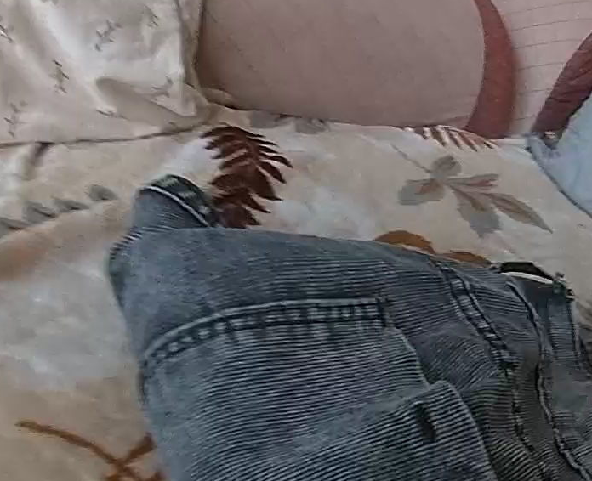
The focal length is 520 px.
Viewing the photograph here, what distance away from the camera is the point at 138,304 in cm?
16.1

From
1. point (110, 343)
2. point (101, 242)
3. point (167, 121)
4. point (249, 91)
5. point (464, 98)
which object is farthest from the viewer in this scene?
point (464, 98)

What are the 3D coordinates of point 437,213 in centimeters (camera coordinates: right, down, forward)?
(10.8, -2.3, 39.2)

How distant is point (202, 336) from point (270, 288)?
2.7 centimetres

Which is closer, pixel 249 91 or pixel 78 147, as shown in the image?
pixel 78 147

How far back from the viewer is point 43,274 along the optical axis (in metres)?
0.223

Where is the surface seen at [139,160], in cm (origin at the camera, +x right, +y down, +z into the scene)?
(-10.2, -5.7, 33.8)

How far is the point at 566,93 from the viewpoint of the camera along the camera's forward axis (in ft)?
2.048

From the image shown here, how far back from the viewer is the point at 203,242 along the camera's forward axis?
170 millimetres

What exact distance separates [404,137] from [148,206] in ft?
1.290

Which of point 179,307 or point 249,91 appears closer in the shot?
point 179,307

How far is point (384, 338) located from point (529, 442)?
6.3 cm

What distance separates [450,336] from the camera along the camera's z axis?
0.576 ft

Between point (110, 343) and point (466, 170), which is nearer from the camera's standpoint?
point (110, 343)

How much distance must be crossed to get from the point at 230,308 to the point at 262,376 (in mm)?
23

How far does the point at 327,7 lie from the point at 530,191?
10.78 inches

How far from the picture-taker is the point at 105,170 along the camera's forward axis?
0.318m

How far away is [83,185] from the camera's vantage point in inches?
11.71

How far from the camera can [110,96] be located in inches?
12.94

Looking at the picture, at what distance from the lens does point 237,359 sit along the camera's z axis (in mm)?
142

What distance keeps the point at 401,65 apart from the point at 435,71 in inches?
1.93

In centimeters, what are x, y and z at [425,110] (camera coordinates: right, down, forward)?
(14.4, -15.0, 56.5)

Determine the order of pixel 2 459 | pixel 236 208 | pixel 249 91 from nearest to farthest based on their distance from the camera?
pixel 2 459, pixel 236 208, pixel 249 91
